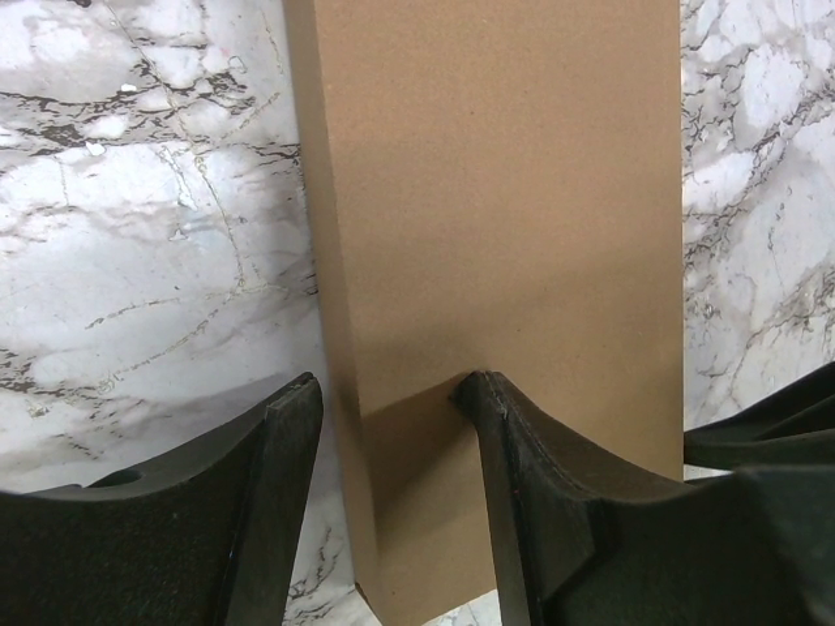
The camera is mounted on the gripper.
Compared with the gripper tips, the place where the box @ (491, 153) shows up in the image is higher.
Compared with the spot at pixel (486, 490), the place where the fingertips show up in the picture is higher.
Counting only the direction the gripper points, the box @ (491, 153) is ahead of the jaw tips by 47 mm.
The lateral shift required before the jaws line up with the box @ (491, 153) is 27 mm to the right.
